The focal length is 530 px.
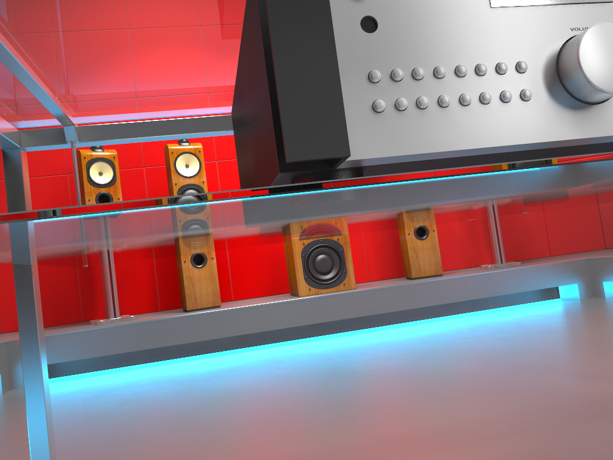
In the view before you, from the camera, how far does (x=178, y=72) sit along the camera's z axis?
638 mm

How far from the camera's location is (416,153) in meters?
0.33

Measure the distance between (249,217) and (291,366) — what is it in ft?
6.80

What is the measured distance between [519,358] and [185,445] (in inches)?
47.8

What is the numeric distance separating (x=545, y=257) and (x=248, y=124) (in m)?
4.11

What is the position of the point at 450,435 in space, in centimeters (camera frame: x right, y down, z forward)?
(34, 48, 124)

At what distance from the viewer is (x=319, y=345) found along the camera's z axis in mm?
2831

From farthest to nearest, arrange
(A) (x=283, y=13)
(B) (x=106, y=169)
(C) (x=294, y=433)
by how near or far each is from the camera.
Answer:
1. (B) (x=106, y=169)
2. (C) (x=294, y=433)
3. (A) (x=283, y=13)

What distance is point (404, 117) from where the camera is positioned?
33 cm

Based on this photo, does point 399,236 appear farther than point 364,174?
Yes

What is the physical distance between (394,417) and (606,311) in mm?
1832

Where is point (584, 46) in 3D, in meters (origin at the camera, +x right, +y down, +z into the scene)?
(0.17, -0.12, 0.33)

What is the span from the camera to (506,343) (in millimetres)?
2235

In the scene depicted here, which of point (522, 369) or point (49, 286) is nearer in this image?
point (522, 369)

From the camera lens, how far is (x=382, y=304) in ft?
10.1

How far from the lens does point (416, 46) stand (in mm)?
334

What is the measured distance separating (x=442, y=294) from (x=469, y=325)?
338mm

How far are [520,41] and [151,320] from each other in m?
2.75

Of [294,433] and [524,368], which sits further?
[524,368]

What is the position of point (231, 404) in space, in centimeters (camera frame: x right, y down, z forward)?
(-26, 59, 180)

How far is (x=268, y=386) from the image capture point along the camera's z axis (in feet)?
6.61

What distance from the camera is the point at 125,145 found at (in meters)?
3.68

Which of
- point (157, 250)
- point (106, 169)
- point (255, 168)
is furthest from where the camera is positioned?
point (106, 169)
